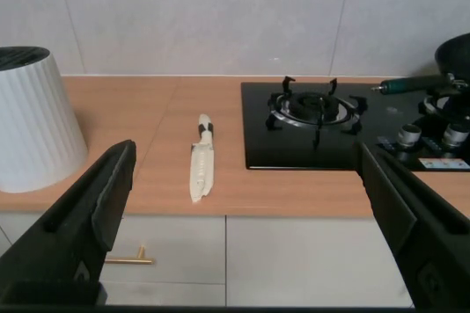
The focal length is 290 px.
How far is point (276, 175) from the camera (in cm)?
50.2
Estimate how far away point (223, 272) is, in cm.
61.5
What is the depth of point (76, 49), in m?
0.920
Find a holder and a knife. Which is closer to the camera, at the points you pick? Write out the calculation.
Holder: pixel (11, 117), depth ≈ 41.2 cm
Knife: pixel (200, 158), depth ≈ 52.0 cm
Compare the depths: 41.2 < 52.0
Answer: holder
